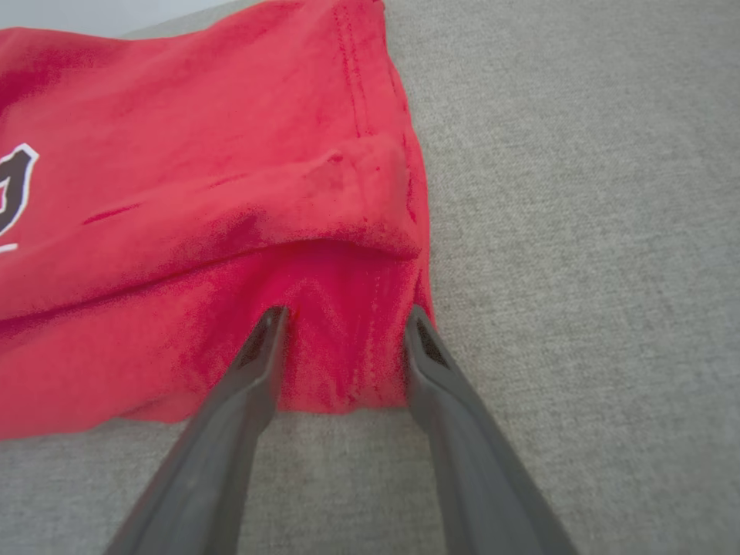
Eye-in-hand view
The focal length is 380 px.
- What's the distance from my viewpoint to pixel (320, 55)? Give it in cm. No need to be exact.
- 17 cm
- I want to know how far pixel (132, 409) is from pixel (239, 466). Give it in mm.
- 56 mm
